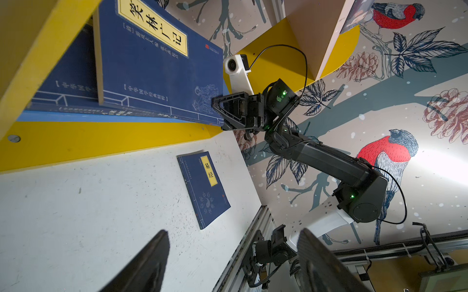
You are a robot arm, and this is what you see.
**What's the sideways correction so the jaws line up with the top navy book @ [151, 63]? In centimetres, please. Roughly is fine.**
left by 8cm

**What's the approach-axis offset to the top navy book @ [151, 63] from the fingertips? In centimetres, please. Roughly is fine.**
13cm

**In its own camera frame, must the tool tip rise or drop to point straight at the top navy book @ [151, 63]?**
up

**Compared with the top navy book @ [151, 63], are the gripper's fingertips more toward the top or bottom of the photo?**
bottom

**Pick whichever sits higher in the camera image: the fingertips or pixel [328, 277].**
the fingertips

